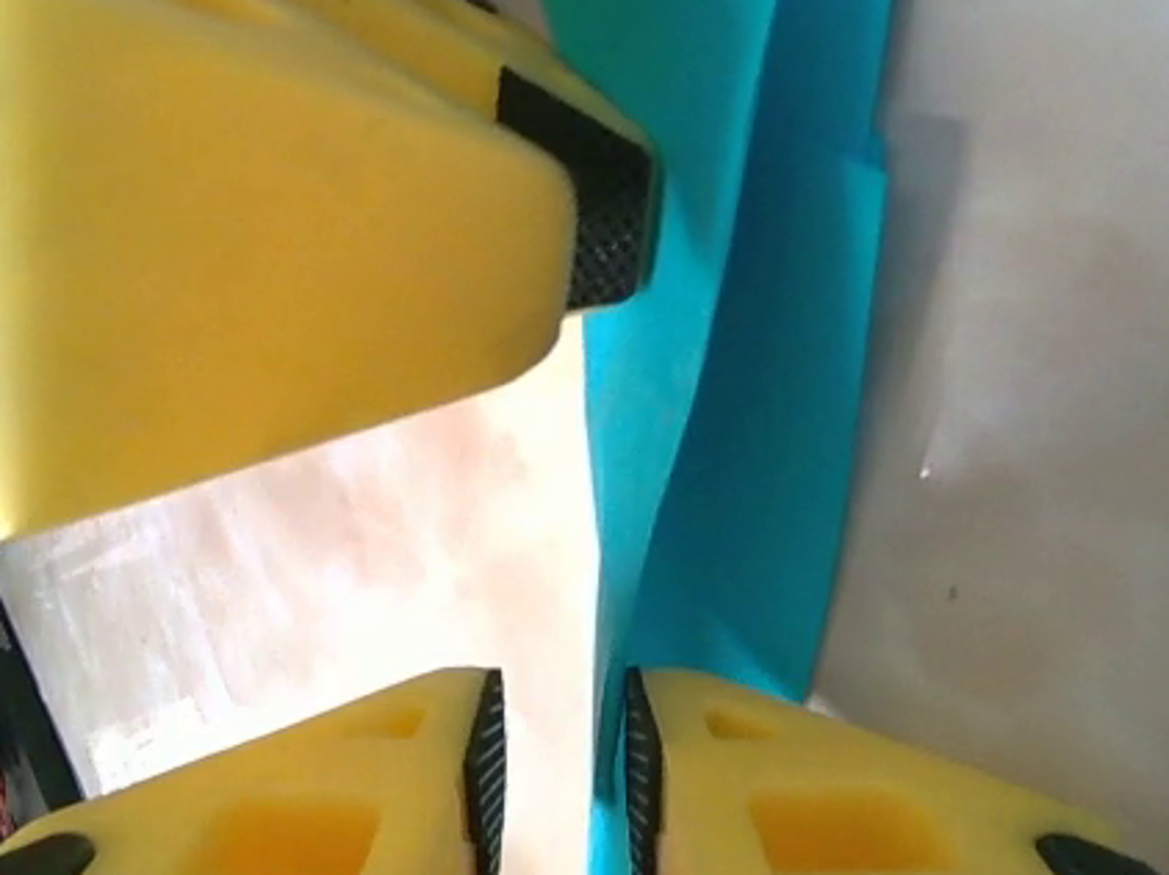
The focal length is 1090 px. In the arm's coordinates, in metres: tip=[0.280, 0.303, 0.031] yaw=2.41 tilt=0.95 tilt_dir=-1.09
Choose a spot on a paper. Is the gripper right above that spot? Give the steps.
Paper: at (757, 48)
Going straight down, the gripper lands at: (705, 662)
Error right in the image ≈ 0.006 m
Error up in the image ≈ 0.056 m
Image right, in the arm's axes = (cos(yaw), sin(yaw)) = (cos(2.41), sin(2.41)) = (-0.744, 0.668)
Image up, in the arm's axes = (-sin(yaw), cos(yaw)) = (-0.668, -0.744)
Move = error right · image right + error up · image up = 0.006 · (-0.744, 0.668) + 0.056 · (-0.668, -0.744) = (-0.042, -0.038) m
Target = tip + move = (0.280, 0.303) + (-0.042, -0.038) = (0.238, 0.265) m
Distance to move = √((-0.042)² + (-0.038)²) = 0.057 m
Lined up (within 0.02 m)? 0.057 ≥ 0.02, so no
